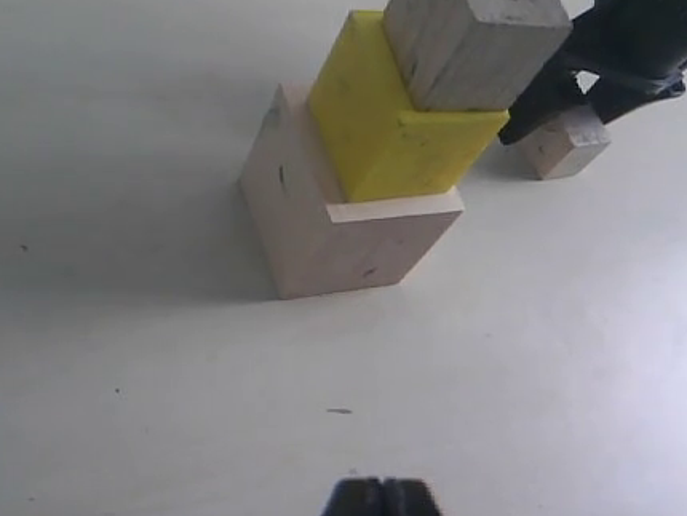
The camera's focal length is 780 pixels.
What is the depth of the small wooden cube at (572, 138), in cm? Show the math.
Physical span ~ 5.4 cm
Opposite edges: (534, 167), (600, 119)
Span in pixels = sqrt((600 - 534)**2 + (167 - 119)**2) = 82 px
Distance = focal length * physical span / span in pixels = 780 * 5.4 / 82 = 51.4 cm
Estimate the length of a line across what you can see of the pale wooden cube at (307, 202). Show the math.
Physical span ~ 10.6 cm
Opposite edges: (247, 162), (407, 269)
Span in pixels = sqrt((407 - 247)**2 + (269 - 162)**2) = 192 px
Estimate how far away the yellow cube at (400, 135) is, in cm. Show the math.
Physical span ~ 8.3 cm
Opposite edges: (321, 72), (458, 180)
Span in pixels = sqrt((458 - 321)**2 + (180 - 72)**2) = 174 px
Distance = focal length * physical span / span in pixels = 780 * 8.3 / 174 = 37.2 cm
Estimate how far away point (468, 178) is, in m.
0.533
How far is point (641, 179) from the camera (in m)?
0.610
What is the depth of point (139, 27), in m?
0.472
